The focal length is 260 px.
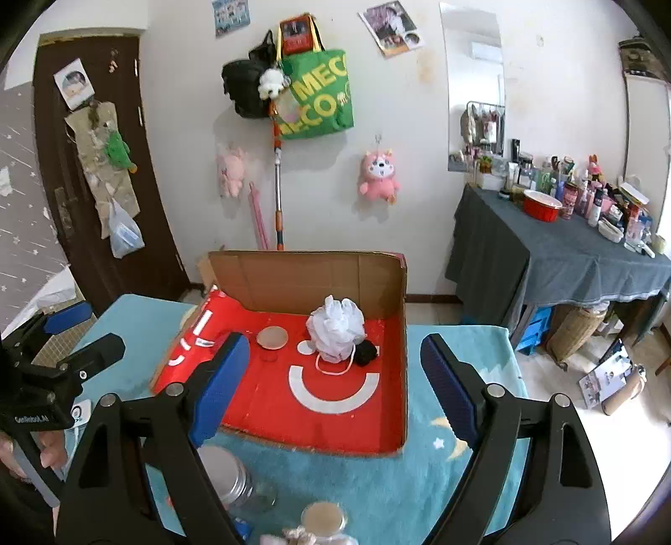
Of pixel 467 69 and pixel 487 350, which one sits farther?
pixel 467 69

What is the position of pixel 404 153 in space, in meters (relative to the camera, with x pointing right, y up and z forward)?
(0.330, 0.534, 1.095)

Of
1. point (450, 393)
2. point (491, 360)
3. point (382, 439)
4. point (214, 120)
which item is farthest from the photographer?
point (214, 120)

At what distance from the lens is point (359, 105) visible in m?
1.008

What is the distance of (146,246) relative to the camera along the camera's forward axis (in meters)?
1.359

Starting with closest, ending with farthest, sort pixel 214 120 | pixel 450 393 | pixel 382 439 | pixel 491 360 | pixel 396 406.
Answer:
1. pixel 450 393
2. pixel 382 439
3. pixel 396 406
4. pixel 491 360
5. pixel 214 120

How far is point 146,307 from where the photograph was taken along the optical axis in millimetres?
542

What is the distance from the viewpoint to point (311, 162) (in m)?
1.197

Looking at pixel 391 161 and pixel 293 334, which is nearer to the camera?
pixel 293 334

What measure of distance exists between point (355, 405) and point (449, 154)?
115.0 centimetres

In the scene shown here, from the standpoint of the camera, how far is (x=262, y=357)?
40.6 centimetres

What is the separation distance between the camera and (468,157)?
1.036 m

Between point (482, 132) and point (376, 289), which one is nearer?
point (376, 289)

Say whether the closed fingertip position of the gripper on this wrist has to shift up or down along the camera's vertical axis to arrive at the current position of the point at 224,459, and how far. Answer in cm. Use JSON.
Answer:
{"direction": "down", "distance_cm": 12.7}

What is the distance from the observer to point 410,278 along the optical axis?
1465 mm

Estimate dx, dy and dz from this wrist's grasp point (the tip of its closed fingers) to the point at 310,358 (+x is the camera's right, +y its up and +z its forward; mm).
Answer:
(-39, -110, 272)

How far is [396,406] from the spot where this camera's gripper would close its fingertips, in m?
0.238

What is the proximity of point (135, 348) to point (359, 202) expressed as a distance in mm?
1136

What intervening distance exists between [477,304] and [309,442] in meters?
0.896

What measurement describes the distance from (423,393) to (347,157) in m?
1.090

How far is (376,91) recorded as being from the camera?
95.5 cm

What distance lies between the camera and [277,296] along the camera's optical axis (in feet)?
1.563

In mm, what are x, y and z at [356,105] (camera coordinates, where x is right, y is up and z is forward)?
(106, 735, 1009)

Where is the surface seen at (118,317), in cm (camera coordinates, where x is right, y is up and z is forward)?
(-57.2, -13.3, 50.6)

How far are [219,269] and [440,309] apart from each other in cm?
138.7

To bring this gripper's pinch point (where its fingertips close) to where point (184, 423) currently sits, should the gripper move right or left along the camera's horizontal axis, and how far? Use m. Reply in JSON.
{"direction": "left", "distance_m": 0.046}

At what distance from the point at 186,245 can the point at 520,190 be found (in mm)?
2001
